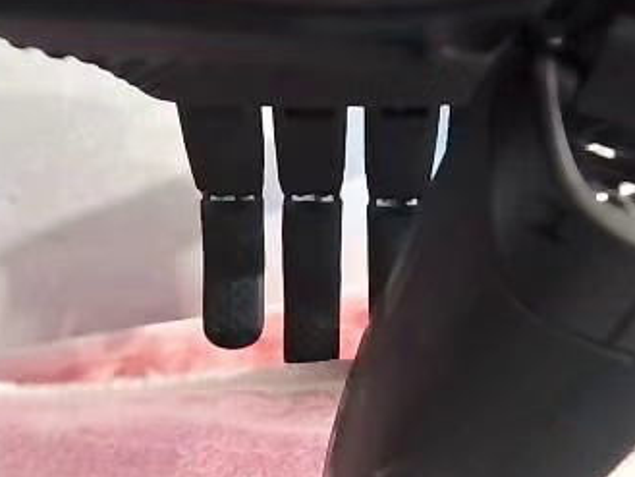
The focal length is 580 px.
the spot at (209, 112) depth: 13.7 centimetres
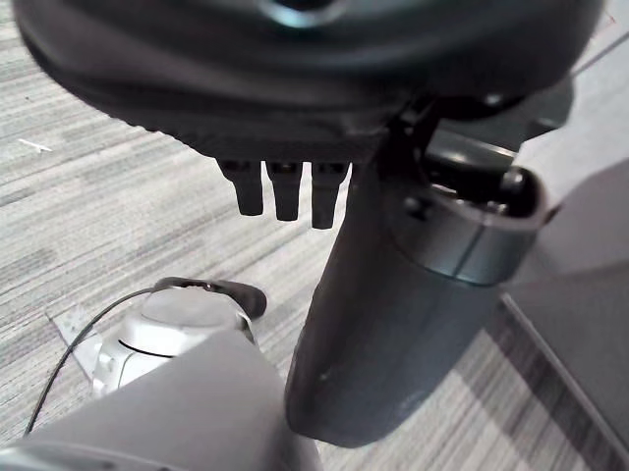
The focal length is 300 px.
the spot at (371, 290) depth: 6.6 centimetres
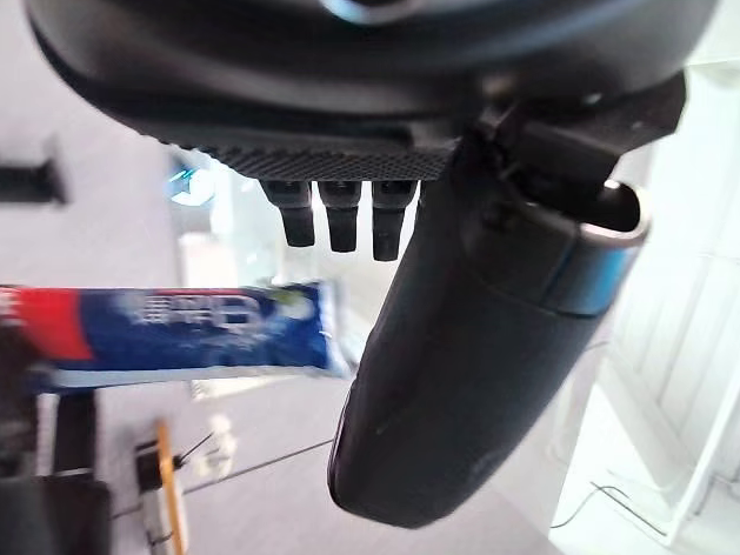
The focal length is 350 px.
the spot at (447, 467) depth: 7.1 centimetres
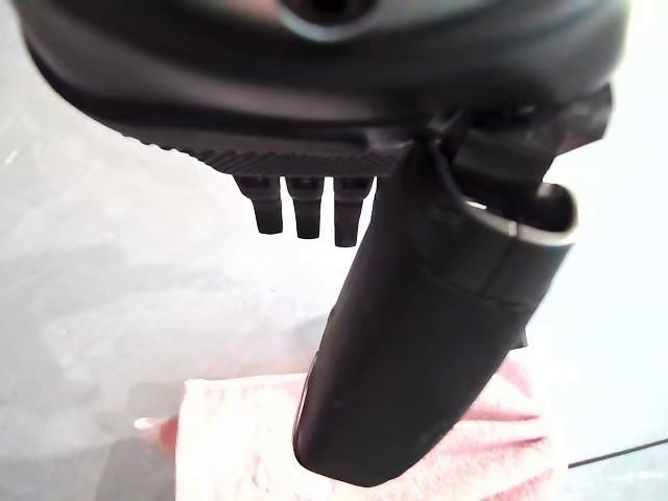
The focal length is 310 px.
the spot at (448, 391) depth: 6.6 centimetres
